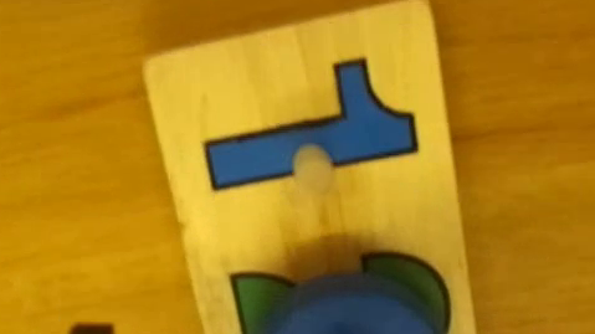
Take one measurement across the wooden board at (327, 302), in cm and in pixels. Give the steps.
Real size ≈ 5.6 cm
Edge pixels: (202, 327), (469, 274)
Size in the image = sqrt((469 - 202)^2 + (327 - 274)^2) = 272 px
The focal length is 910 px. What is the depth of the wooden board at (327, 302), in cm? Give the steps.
Distance from the camera = focal length * real size / size in the image = 910 * 5.6 / 272 = 18.7 cm
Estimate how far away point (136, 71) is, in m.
0.18
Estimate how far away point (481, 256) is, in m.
0.19
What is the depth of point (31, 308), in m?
0.20
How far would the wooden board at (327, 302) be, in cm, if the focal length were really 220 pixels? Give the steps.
Distance from the camera = focal length * real size / size in the image = 220 * 5.6 / 272 = 4.5 cm
